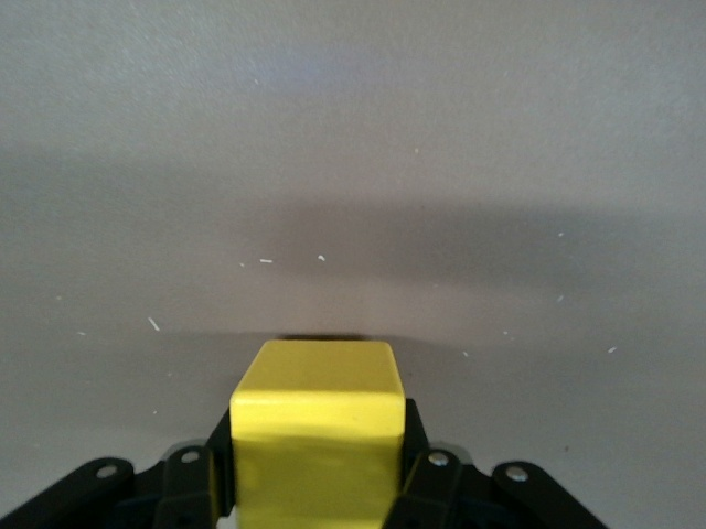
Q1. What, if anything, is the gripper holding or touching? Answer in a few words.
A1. A yellow block

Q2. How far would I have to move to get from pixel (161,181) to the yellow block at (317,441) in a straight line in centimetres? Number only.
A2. 10.9

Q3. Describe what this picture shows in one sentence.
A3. A yellow block sits between the black fingers of a gripper, above a plain grey surface scattered with small white specks.

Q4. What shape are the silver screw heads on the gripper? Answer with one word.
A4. Round

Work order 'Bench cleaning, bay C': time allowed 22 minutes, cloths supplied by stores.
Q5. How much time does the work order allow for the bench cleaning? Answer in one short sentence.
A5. The work order allows 22 minutes.

